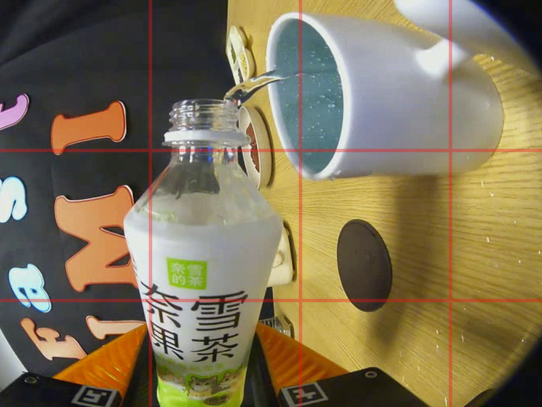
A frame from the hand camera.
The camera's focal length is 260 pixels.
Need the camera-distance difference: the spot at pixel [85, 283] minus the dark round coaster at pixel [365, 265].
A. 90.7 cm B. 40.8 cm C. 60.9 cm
B

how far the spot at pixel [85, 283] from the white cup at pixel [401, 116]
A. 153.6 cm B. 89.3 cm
B

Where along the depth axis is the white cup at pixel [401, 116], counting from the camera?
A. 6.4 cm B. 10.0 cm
A

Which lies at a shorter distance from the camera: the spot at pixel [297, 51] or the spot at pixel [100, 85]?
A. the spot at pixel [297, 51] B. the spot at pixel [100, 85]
A

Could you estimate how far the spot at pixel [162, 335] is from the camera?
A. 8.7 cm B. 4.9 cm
A

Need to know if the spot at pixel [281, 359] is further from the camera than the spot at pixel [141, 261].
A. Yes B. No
A

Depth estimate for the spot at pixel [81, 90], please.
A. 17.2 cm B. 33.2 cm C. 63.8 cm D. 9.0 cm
C

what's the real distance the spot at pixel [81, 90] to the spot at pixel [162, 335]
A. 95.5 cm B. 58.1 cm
A

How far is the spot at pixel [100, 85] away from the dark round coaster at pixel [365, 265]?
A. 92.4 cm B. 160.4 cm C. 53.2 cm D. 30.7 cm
A

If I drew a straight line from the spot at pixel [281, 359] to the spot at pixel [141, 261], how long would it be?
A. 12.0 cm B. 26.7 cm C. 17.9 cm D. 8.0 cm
D

